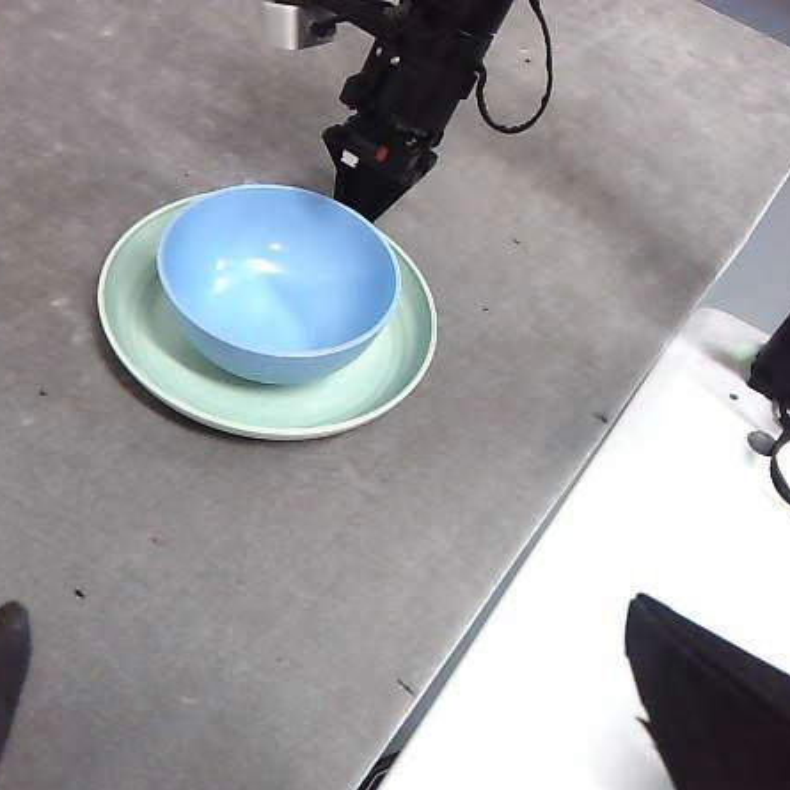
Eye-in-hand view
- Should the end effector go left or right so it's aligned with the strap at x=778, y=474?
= right
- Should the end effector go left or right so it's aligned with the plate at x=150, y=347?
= left
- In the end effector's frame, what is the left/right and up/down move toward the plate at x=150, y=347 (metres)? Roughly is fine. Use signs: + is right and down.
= (-0.11, 0.05)
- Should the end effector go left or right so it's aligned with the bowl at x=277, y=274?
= left
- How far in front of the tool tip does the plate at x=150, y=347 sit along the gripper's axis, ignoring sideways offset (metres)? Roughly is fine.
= 0.34
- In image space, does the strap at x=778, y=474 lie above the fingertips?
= yes
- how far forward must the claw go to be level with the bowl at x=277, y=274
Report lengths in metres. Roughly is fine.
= 0.40
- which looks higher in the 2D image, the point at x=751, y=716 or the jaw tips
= the jaw tips
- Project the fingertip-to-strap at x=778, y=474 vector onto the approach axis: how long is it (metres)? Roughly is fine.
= 0.34
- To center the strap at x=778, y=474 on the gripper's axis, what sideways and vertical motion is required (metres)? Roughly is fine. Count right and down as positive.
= (0.27, 0.13)
